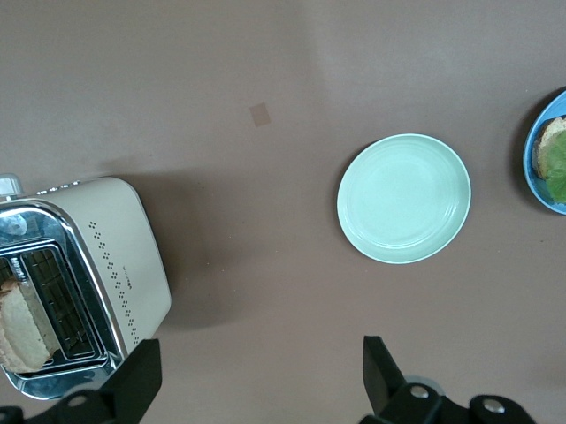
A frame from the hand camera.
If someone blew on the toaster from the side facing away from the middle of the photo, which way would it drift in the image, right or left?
Right
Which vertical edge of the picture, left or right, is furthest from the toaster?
Right
